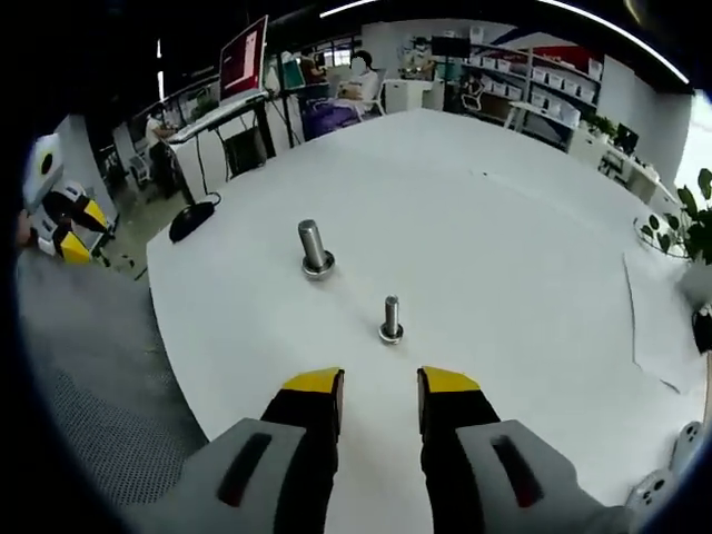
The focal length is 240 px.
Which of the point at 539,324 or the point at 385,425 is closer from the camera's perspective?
the point at 385,425

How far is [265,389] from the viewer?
0.572 feet

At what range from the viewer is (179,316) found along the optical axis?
0.745 feet

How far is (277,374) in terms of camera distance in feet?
0.61

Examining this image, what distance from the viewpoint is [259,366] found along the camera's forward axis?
0.19 metres

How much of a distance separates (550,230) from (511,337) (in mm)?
223

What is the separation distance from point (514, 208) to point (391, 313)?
1.002 feet

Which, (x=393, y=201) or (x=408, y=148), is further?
(x=408, y=148)

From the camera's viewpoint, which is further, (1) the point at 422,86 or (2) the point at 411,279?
(1) the point at 422,86

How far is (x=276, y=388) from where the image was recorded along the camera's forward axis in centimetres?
17.6

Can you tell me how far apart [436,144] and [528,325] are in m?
0.51

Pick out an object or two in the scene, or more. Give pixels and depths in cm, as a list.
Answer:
- thicker stud (313, 248): 22.8 cm
- small threaded stud (391, 319): 18.5 cm
- white tabletop (502, 221): 31.1 cm

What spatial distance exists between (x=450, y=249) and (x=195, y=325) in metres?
0.33

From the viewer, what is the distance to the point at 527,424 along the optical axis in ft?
0.44

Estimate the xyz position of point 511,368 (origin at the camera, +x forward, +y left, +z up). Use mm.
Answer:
(173, -127, -92)

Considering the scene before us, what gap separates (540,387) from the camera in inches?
6.09

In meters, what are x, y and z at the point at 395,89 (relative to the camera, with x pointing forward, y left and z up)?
(2.813, -0.358, 2.696)

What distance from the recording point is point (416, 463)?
130 mm
